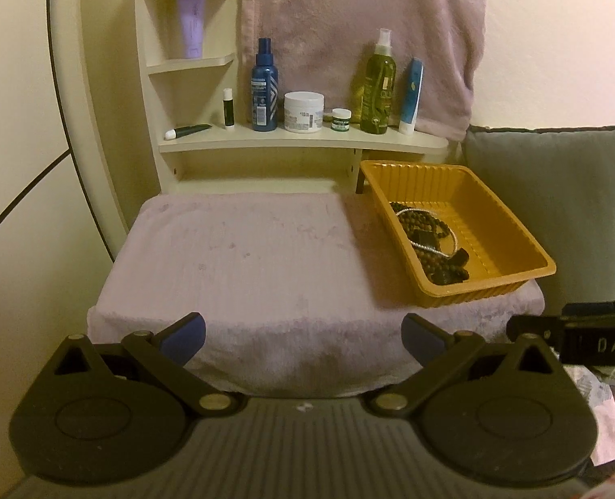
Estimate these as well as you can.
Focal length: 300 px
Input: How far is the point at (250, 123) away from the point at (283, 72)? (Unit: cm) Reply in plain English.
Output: ~10.7 cm
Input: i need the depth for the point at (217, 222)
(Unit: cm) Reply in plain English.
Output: Maybe 42.0 cm.
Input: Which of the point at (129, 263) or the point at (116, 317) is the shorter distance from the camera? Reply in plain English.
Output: The point at (116, 317), I think.
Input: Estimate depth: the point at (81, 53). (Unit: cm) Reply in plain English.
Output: It's roughly 31.9 cm from the lens.
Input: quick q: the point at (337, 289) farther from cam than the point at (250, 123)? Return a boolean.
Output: False
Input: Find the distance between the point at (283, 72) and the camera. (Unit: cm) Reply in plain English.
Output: 41.8 cm or so.
